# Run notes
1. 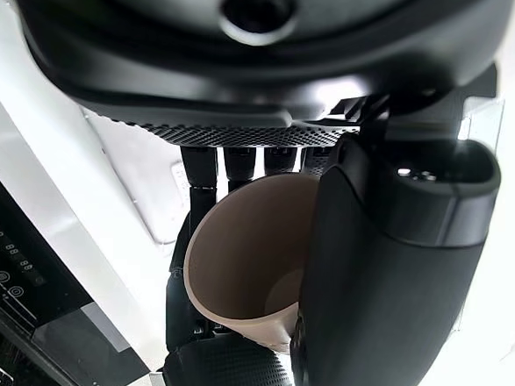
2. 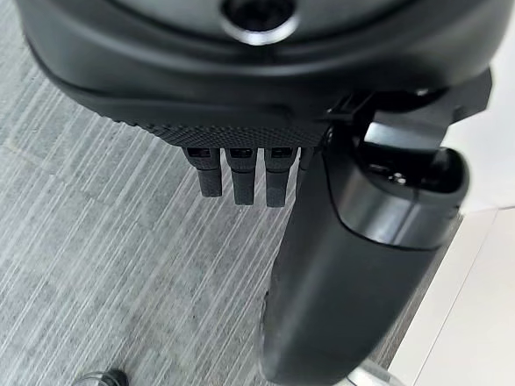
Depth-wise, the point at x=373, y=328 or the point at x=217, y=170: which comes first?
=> The point at x=373, y=328
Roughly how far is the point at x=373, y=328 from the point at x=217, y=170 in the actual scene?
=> 9.7 centimeters
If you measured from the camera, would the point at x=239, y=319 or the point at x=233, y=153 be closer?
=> The point at x=233, y=153
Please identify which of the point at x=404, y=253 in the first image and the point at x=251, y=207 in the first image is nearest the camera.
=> The point at x=404, y=253 in the first image
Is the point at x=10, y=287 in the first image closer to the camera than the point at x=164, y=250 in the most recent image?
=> Yep
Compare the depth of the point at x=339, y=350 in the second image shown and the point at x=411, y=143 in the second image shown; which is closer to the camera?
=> The point at x=411, y=143 in the second image shown
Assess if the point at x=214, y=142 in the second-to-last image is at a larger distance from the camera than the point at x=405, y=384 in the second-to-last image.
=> Yep
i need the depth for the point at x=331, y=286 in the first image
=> 7.0 centimeters
